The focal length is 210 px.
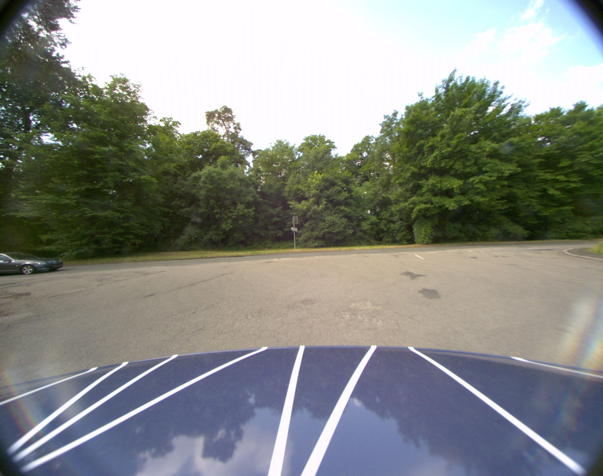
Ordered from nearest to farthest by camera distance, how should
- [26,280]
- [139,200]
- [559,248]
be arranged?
[26,280]
[559,248]
[139,200]

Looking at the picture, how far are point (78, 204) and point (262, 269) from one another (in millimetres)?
21943

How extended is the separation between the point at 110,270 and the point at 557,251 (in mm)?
32786

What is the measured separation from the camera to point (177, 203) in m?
28.8

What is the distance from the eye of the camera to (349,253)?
19589mm

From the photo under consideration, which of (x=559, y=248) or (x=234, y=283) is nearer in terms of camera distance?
(x=234, y=283)

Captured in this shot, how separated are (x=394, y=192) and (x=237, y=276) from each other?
1057 inches

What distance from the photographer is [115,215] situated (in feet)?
63.2

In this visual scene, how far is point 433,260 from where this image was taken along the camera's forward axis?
1238cm

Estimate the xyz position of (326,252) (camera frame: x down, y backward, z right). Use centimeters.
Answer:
(132, -2359, 264)

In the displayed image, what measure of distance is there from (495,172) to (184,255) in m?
32.4

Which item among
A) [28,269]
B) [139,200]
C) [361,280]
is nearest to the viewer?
[361,280]

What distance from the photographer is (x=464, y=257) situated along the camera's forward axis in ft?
44.9

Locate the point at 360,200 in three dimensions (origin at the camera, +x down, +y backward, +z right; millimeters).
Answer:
(-6235, -33123, 9000)

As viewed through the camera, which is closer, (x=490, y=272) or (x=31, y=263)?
(x=490, y=272)

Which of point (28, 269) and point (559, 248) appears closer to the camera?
point (28, 269)

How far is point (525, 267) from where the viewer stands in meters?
9.49

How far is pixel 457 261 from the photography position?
11892 millimetres

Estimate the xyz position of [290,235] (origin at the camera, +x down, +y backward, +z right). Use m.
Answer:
(-0.92, -38.91, -2.22)

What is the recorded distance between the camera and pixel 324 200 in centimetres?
2821

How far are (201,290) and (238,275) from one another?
2.60m

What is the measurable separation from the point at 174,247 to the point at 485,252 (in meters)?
33.1

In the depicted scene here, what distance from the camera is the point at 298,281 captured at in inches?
313
